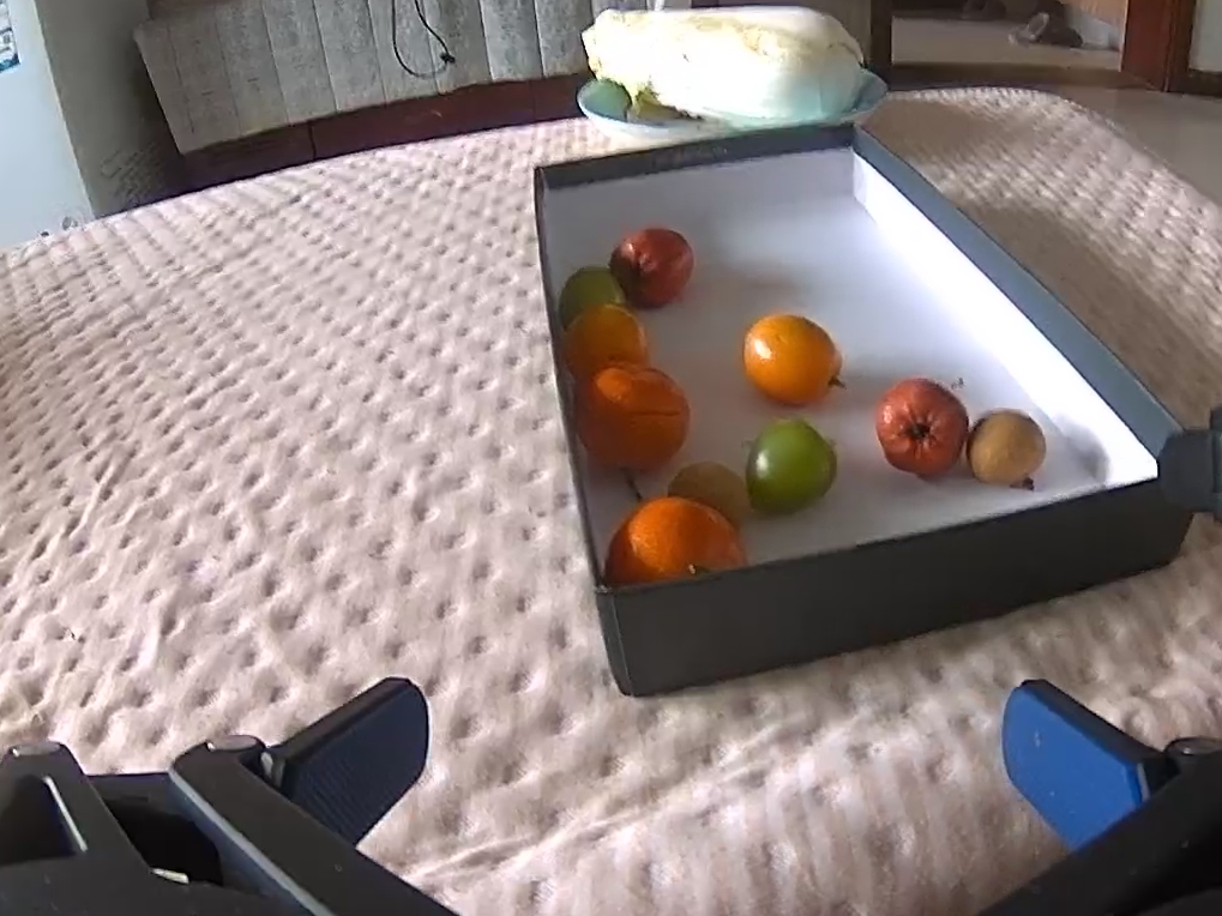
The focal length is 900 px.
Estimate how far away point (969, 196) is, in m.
0.489
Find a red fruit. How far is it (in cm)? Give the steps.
Position in the image: (917, 417)
Opposite edges: (877, 406), (963, 449)
Apparent size = √((963 − 877)² + (449 − 406)²) = 96 px
Actual size ≈ 3.2 cm
Distance from the camera = focal length × actual size ÷ apparent size = 900 × 3.2 ÷ 96 = 30.0 cm
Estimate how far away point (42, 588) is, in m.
0.273
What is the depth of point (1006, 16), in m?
3.090
